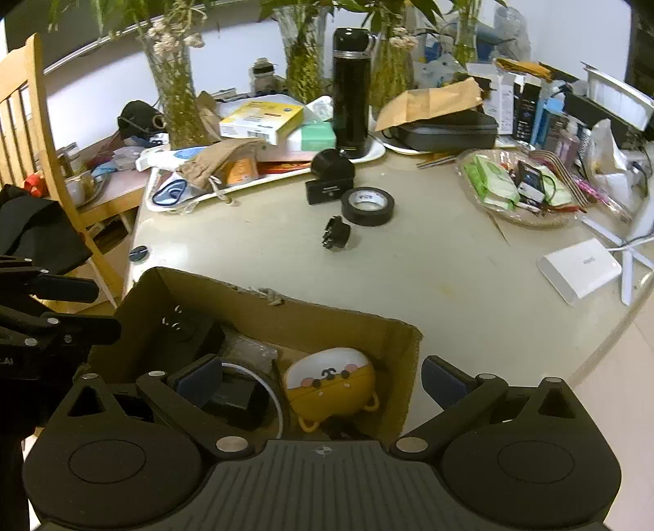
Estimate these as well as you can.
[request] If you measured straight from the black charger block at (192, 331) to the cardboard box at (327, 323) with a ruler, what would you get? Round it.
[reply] 11 centimetres.
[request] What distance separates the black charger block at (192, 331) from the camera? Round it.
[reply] 24 centimetres.
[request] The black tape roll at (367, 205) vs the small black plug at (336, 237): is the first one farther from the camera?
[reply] Yes.
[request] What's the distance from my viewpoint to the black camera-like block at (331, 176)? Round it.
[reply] 42 centimetres.
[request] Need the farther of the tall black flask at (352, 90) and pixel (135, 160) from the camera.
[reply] Pixel (135, 160).
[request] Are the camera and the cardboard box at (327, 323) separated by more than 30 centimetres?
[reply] No.
